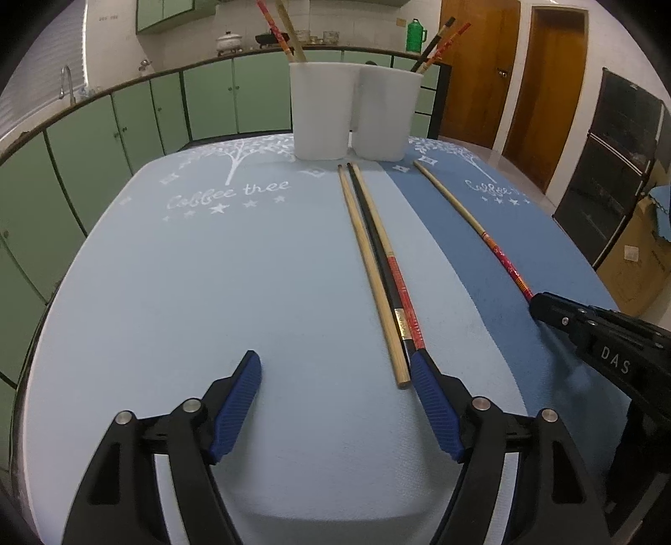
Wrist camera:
Input: Could you check which is nearer to the camera, the spot at (325, 89) or the spot at (216, 319)?
Output: The spot at (216, 319).
Input: Is the light blue mat at (189, 294) more in the foreground than the spot at (477, 268)? Return a boolean.
Output: True
Input: Find the distance between the spot at (340, 190) and the camera.
Output: 23.5cm.
Input: Is the spot at (213, 211) nearer to the point the photo was taken from than the spot at (294, 276)? Return a boolean.
Output: False
Input: How far do you reckon the light blue mat at (189, 294) is from the spot at (340, 190)?
Output: 16.4cm.
Input: Give me the direct distance from the spot at (477, 268) to the spot at (294, 276).
Output: 13.5cm.
